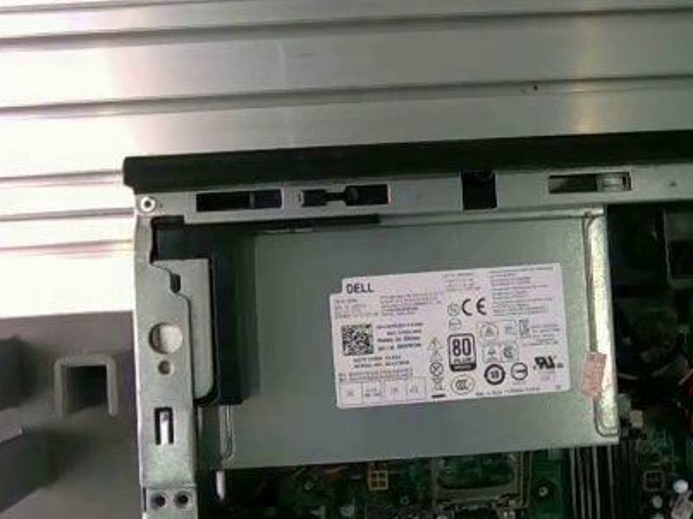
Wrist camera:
Farther one, pixel [458, 296] or pixel [74, 129]? pixel [74, 129]
What's the length of the vector from pixel [458, 296] to pixel [131, 401] (cm)? Digits only. 20.4
What's the front-to-back distance from pixel [594, 145] to pixel [630, 382], relative to the camera (cm)? Digits only. 14.1
Measure how far pixel [594, 145] and pixel [630, 382] are from each other. (Unit: cm) Digits only. 18.8
Give me the range from the camera to pixel [509, 7]. (Unit: cm) Digits only. 38.8
What's the distance to pixel [692, 454] from the camera position (cm)? Digits only. 35.8
At what distance from the camera does pixel [131, 401] appear (cm)? Digits only. 35.0
